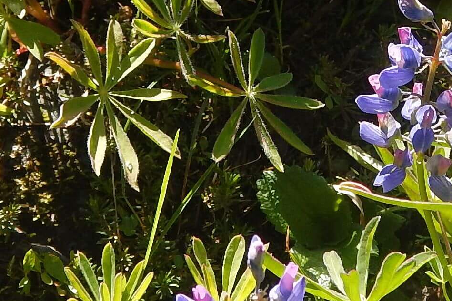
The palmate lupine leaf near (x=112, y=99), length end to end?
a. 0.053 meters
b. 0.025 meters
Answer: a
how far away is the palmate lupine leaf near (x=112, y=99) from the camera in this shot
a. 0.161 meters
b. 0.048 meters
c. 0.088 meters
d. 0.296 meters
Answer: d
